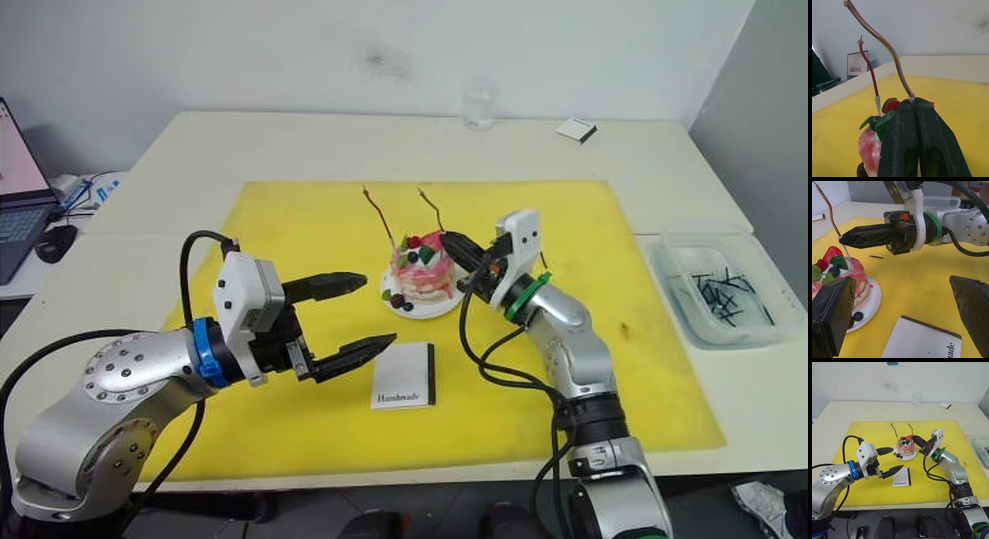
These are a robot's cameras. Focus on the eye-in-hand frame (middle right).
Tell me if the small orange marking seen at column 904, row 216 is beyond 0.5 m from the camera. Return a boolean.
False
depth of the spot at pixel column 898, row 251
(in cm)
21.9 cm.
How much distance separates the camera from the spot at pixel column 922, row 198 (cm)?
19.0 cm.
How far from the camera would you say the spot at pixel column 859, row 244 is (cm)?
19.2 cm.
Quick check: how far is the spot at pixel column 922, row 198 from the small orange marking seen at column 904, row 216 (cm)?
3.2 cm.
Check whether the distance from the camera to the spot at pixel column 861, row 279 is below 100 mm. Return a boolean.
False
